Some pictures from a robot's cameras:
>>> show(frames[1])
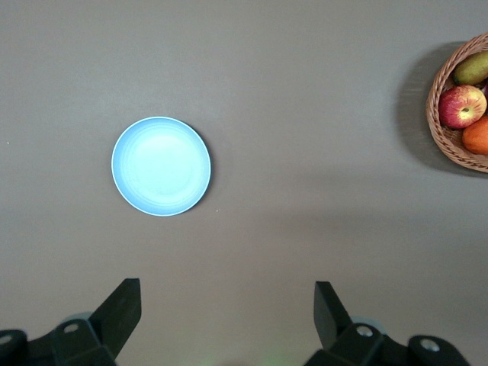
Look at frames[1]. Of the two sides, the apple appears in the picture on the right.
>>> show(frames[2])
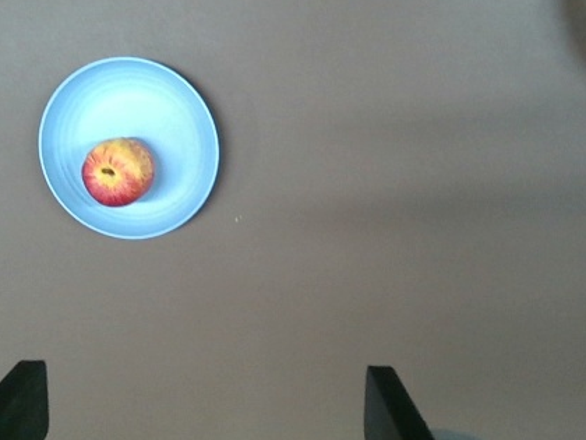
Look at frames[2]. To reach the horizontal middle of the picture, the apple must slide right.
